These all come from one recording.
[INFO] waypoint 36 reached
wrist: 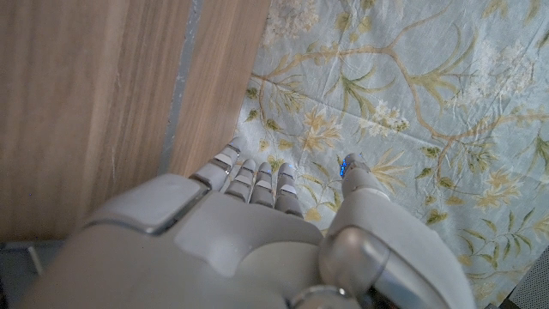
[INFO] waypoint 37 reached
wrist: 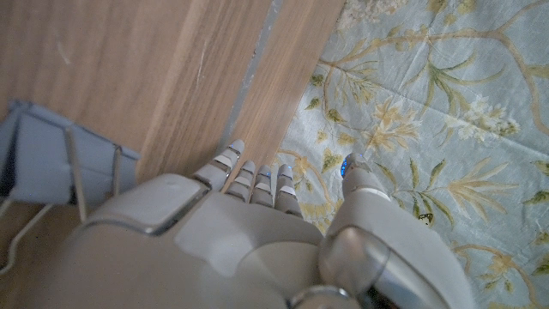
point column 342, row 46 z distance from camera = 404 mm
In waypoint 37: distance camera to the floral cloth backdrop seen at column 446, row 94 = 353 mm
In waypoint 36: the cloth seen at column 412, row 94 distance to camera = 404 mm
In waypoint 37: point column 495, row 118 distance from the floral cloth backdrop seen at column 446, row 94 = 86 mm
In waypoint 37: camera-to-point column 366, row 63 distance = 390 mm
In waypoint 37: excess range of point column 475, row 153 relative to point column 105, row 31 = 273 mm
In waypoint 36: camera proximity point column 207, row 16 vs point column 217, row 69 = point column 207, row 16
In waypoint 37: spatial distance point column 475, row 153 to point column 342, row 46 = 316 mm
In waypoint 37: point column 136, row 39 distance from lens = 93 mm
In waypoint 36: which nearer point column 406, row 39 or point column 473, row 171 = point column 406, row 39
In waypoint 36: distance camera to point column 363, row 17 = 381 mm
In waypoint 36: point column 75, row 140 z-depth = 122 mm
